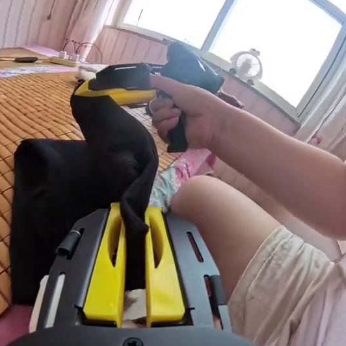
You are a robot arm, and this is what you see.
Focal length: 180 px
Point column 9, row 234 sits 7 in from the camera.
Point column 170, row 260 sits 3 in from the camera.
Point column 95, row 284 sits 2 in from the camera.
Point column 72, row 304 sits 2 in from the camera.
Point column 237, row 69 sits 51 in from the camera.
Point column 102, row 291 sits 2 in from the camera.
